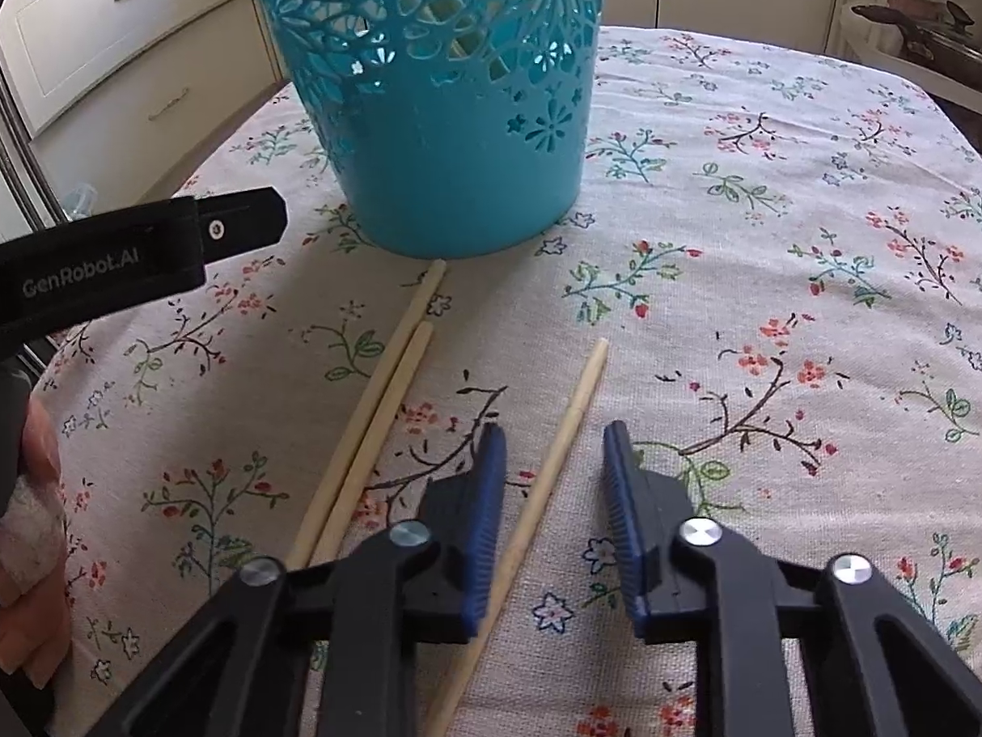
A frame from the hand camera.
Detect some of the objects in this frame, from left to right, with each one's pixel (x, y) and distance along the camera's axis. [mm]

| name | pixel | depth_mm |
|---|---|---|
| wooden chopstick | [319, 510] | 116 |
| wooden chopstick | [329, 542] | 110 |

